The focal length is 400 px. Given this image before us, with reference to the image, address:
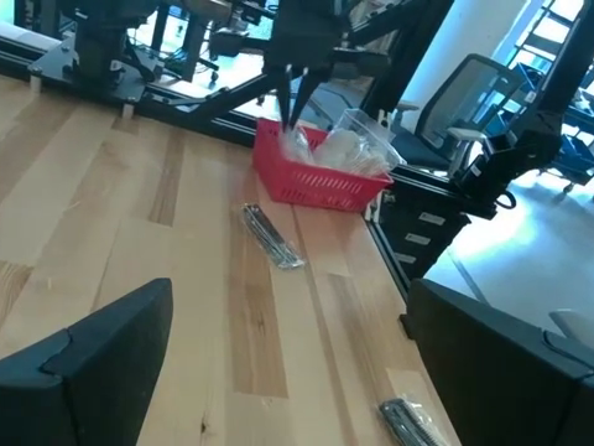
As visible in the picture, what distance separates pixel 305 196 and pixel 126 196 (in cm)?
19.8

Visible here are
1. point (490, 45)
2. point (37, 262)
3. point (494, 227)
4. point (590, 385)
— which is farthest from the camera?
point (490, 45)

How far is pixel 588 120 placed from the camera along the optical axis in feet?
14.465

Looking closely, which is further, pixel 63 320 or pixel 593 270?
pixel 593 270

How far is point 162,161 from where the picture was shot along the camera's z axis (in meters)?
0.432

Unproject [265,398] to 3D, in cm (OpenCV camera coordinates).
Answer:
(-2.0, 11.1, 25.1)

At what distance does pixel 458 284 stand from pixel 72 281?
231.7 centimetres

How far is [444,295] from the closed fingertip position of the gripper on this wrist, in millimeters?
37

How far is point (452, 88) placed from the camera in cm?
262.4

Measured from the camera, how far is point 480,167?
0.652 metres

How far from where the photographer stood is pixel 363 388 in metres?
0.292

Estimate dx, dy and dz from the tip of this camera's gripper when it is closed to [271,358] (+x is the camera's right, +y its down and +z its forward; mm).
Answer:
(-18, 75, 169)

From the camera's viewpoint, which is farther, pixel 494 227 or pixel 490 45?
pixel 490 45

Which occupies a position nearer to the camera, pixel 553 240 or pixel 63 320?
pixel 63 320

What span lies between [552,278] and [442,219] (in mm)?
2728

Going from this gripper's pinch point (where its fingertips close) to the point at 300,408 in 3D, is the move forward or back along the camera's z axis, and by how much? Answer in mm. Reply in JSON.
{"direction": "forward", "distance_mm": 147}

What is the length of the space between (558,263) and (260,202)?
337.5 centimetres

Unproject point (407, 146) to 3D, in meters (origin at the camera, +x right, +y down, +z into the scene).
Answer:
(0.660, -0.459, 2.490)

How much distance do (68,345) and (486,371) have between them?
76 mm

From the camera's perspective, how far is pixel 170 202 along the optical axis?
0.376 m

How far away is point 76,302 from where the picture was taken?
9.71 inches

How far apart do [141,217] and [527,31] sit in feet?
14.733

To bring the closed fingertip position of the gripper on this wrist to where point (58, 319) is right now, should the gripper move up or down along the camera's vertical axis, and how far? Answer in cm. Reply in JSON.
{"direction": "down", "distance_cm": 3.9}

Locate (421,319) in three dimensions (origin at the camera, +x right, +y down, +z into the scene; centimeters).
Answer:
(3.1, 2.4, 10.2)

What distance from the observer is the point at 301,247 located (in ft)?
1.331

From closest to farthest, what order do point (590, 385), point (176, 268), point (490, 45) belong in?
point (590, 385) → point (176, 268) → point (490, 45)

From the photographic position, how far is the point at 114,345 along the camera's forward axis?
68 millimetres
